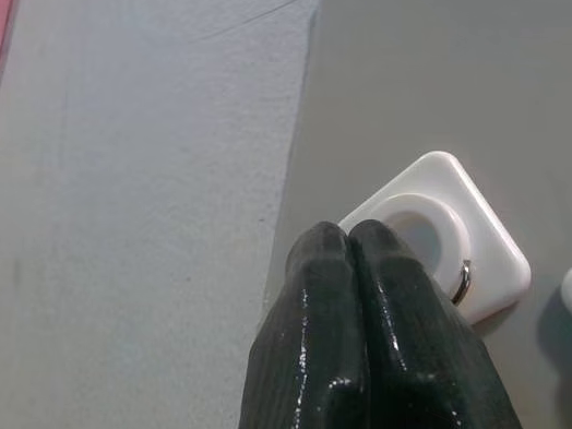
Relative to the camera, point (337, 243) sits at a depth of 8.3 cm.
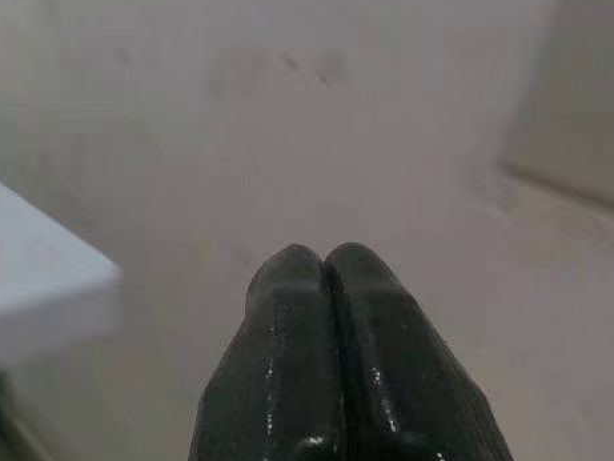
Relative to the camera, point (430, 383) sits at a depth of 6.3 cm.
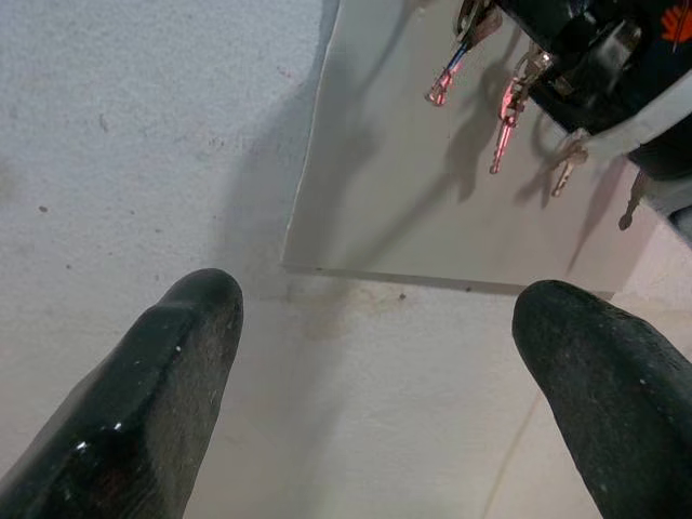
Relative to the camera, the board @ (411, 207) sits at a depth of 27.0 cm.
